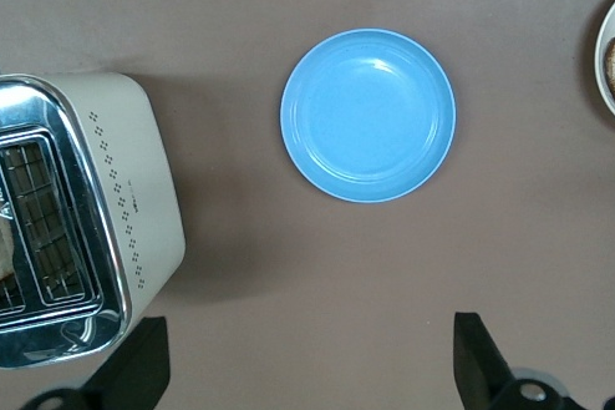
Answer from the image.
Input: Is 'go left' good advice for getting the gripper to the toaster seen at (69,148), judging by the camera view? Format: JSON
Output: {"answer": "yes"}
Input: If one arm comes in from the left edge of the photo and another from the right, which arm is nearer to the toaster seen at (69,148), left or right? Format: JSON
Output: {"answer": "left"}
